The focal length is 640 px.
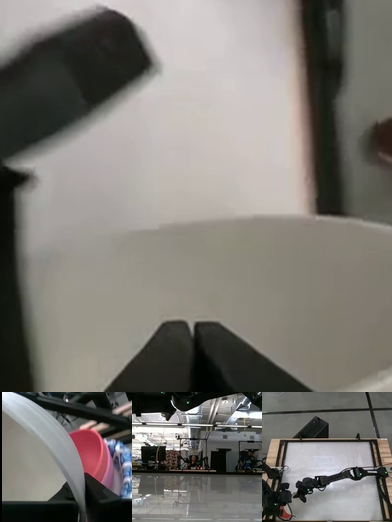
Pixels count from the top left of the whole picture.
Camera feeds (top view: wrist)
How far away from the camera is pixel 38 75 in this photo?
0.162 m

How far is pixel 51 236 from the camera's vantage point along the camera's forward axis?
35.4 cm

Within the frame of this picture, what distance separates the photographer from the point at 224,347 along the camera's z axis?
0.306ft

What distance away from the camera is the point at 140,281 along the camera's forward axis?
0.796 feet

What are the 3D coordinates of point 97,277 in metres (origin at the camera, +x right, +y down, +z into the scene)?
(-0.037, 0.030, 0.234)

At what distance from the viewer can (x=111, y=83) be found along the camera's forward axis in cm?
17.7

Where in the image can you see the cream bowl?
[361,309]

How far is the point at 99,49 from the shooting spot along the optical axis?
0.568ft

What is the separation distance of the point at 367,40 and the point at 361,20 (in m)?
0.040

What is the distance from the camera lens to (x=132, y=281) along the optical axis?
0.241m

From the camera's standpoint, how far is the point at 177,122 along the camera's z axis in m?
0.375

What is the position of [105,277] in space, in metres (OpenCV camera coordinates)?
(-0.035, 0.031, 0.236)
